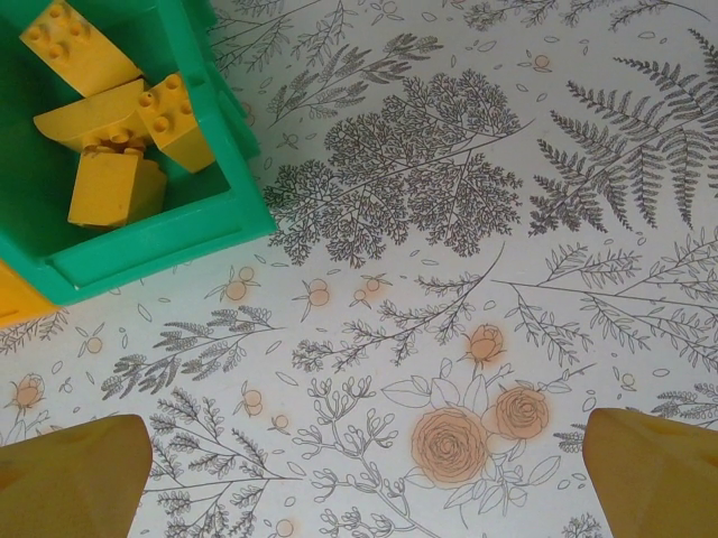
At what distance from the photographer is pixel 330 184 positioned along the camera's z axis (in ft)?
0.820

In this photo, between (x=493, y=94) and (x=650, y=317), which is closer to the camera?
(x=650, y=317)

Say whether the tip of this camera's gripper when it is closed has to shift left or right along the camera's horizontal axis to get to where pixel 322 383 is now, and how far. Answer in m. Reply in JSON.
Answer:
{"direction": "left", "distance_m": 0.023}

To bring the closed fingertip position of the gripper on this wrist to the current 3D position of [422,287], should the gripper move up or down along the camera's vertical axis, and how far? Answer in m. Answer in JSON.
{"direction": "up", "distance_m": 0.025}

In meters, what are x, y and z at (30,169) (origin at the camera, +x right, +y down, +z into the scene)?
(-0.169, -0.051, 0.221)

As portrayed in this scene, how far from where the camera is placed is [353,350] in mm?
238

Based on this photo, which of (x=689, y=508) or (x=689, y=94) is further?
(x=689, y=94)

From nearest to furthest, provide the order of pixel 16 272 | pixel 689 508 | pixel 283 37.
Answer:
1. pixel 689 508
2. pixel 16 272
3. pixel 283 37

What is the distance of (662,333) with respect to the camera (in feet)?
0.734

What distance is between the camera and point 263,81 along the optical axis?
0.262 metres

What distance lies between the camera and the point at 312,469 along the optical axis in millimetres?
232

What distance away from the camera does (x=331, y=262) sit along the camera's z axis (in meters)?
0.245

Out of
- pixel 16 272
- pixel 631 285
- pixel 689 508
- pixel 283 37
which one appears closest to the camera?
pixel 689 508

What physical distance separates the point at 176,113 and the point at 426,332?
0.559 ft

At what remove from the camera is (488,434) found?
226mm

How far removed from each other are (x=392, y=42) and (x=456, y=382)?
0.198 m

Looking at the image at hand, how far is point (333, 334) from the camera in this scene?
0.240m

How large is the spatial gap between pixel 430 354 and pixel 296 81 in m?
0.176

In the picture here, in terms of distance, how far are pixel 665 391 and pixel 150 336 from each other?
27.8cm

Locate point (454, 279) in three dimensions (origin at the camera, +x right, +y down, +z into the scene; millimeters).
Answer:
(50, 6, 237)

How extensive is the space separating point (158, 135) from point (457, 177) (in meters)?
0.157

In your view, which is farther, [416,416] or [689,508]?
[416,416]

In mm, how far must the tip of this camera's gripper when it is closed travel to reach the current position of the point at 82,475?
52

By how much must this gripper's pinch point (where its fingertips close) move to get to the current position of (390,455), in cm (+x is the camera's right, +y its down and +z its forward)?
(1.4, 6.3, 13.6)

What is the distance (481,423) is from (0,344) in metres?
0.281

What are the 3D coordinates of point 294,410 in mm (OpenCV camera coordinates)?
(-37, 77, 237)

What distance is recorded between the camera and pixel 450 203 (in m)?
0.242
